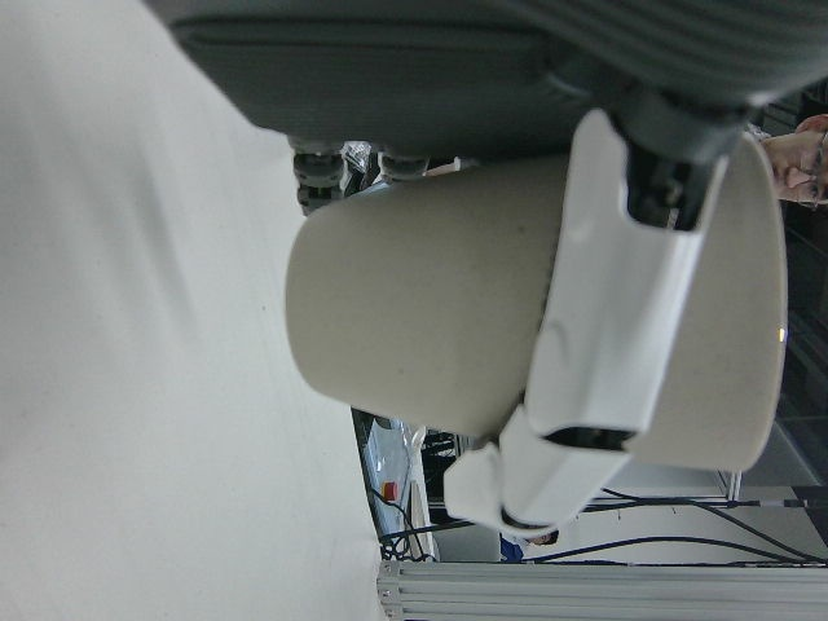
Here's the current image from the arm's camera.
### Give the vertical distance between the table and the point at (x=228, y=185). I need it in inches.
Its height is 0.0 inches.

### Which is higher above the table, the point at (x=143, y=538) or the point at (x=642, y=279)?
It's the point at (x=642, y=279).

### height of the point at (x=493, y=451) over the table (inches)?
It's 6.8 inches up.

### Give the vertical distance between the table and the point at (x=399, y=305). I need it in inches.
It's 6.2 inches up.

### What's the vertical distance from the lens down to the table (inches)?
It's 7.1 inches up.

